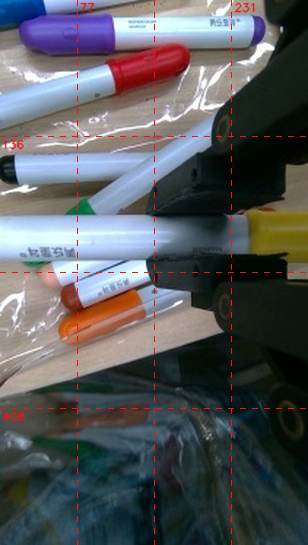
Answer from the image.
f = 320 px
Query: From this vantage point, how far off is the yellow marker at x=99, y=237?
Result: The camera is 0.10 meters from the yellow marker at x=99, y=237.
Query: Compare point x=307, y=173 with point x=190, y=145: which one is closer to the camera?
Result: The nearer one is point x=190, y=145.
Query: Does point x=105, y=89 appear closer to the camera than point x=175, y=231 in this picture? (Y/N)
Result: N
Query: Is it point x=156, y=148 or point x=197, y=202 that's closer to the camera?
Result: Point x=197, y=202, it seems.
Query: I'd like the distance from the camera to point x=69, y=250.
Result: 0.10 meters.
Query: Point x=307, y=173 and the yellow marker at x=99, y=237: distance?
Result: Roughly 0.17 meters.
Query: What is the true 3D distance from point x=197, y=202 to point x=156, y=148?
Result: About 0.11 meters apart.
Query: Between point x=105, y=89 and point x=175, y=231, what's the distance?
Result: I'd say 0.11 meters.
